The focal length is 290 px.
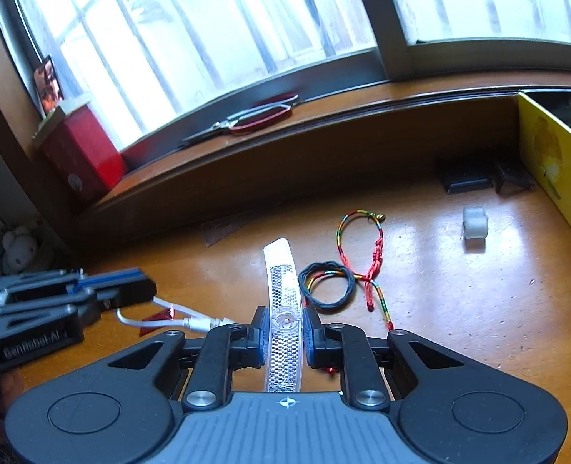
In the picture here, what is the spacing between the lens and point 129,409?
0.144ft

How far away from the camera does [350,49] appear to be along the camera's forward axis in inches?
16.50

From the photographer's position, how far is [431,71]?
1.084 ft

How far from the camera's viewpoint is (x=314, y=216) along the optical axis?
1.142ft

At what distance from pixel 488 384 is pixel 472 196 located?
0.284 metres

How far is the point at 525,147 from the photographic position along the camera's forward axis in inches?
9.86

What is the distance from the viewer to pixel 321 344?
0.092m

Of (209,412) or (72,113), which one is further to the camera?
(72,113)

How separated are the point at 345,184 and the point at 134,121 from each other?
23.02 inches

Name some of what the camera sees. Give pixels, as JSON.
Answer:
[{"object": "clear reflector strip", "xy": [283, 289]}]

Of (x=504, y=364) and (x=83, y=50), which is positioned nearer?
(x=504, y=364)

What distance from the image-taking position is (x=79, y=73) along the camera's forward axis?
530 millimetres

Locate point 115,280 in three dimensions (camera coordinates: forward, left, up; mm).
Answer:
(187, 128, -35)

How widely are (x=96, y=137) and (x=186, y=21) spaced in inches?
12.32

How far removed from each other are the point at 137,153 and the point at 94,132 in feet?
0.378

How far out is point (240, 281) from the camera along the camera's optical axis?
31.4 centimetres

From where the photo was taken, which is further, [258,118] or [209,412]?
[258,118]

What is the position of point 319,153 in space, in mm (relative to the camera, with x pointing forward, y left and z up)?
(347, -42, 97)
